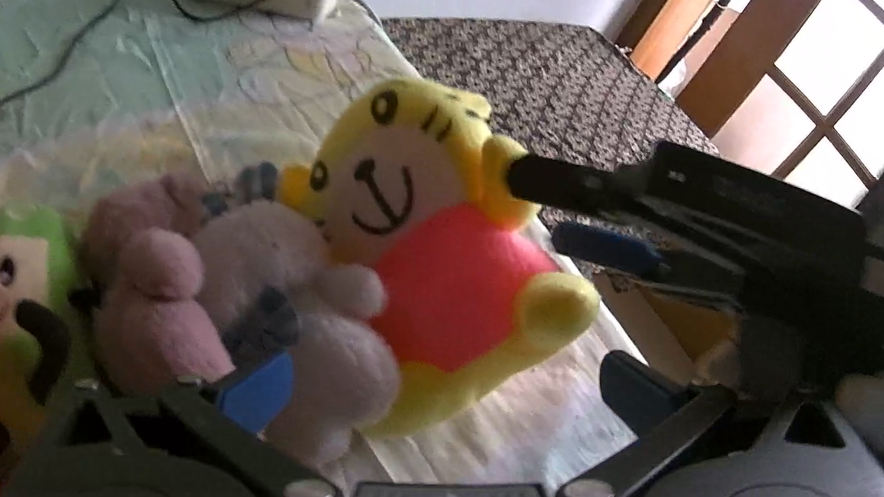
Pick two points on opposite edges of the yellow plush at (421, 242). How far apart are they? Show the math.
Actual size ≈ 15.8 cm
Endpoints: (351, 103), (495, 387)
Size in the image = √((495 − 351)² + (387 − 103)²) = 318 px
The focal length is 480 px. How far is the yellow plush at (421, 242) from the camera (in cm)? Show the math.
Depth = focal length × actual size ÷ size in the image = 480 × 15.8 ÷ 318 = 23.8 cm
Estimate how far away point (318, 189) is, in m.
0.238
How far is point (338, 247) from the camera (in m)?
0.225
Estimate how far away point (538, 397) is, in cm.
26.9
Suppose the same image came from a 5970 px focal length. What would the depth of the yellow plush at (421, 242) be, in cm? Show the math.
Depth = focal length × actual size ÷ size in the image = 5970 × 15.8 ÷ 318 = 296.6 cm
